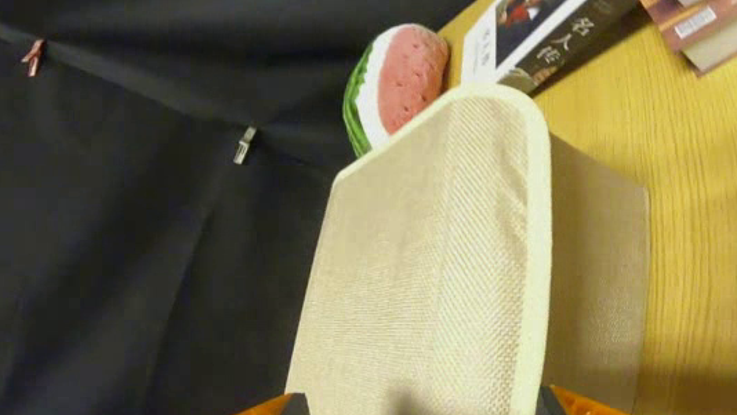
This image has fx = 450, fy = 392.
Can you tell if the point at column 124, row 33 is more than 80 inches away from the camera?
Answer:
No.
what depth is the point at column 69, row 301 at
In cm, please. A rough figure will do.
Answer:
84 centimetres.
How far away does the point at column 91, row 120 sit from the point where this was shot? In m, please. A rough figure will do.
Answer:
0.96 metres.
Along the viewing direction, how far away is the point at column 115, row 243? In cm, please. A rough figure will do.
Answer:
93 centimetres.
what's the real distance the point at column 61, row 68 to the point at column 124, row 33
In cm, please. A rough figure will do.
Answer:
24 centimetres.
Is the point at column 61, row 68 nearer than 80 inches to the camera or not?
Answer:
Yes.
